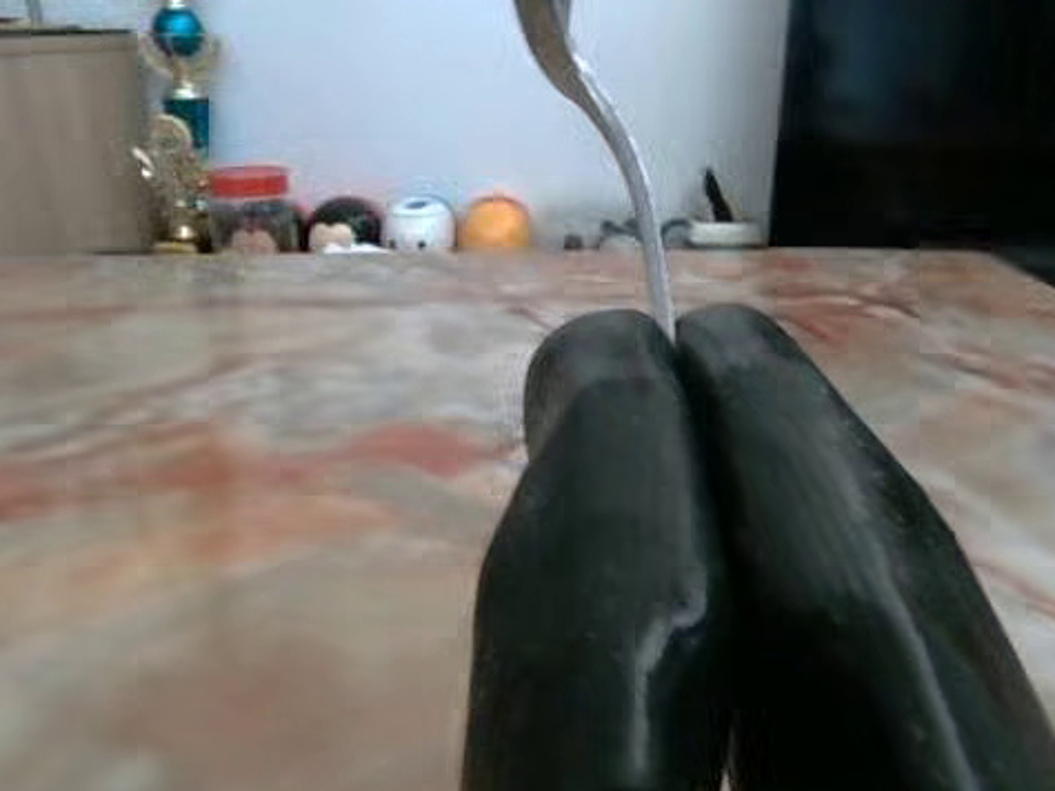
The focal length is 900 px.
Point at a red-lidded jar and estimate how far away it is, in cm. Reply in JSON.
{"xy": [249, 205], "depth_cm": 108.7}
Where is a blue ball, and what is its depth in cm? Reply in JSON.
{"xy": [176, 27], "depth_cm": 116.0}
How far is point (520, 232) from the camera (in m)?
1.22
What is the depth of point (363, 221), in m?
1.21
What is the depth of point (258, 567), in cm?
30.1
